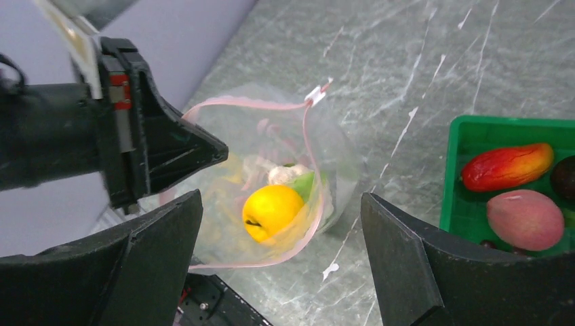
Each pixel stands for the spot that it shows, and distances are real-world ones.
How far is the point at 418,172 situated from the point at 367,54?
0.264 m

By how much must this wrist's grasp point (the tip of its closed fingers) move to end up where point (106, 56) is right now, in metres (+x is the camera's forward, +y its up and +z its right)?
(0.014, 0.078, -0.099)

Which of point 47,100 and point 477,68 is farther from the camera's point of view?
point 477,68

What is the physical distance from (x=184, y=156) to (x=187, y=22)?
56.3cm

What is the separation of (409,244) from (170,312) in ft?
0.298

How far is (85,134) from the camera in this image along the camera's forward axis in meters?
0.165

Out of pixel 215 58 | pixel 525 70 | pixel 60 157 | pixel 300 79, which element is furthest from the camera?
pixel 215 58

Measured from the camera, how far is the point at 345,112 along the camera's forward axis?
0.555 m

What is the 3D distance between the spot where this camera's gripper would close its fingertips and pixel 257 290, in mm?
400

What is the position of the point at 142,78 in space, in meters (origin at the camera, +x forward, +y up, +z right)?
(0.169, 0.048, -0.087)

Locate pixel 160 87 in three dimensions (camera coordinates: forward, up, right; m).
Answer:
(0.678, 0.172, -0.307)

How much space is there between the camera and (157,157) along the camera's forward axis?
212mm

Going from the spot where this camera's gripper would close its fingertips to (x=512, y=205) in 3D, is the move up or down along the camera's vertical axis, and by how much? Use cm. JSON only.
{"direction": "down", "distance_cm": 3.3}

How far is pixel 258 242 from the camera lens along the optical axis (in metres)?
0.367

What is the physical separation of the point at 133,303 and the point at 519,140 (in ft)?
1.608

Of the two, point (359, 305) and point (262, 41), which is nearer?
point (359, 305)

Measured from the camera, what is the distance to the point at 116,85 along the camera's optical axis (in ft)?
0.498

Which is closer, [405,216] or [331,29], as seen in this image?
[405,216]

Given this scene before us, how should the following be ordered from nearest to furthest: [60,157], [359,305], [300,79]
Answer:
[60,157] < [359,305] < [300,79]

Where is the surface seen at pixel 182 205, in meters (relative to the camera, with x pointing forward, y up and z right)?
(0.122, -0.018, -0.046)

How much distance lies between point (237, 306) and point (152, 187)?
0.359 m

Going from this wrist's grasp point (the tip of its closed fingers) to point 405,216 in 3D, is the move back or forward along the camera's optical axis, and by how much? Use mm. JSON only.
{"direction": "back", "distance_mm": 42}

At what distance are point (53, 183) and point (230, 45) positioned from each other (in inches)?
19.57

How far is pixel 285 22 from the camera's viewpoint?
706mm

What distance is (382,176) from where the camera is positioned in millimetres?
484

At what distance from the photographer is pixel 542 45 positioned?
0.465 meters

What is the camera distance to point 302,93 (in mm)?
610
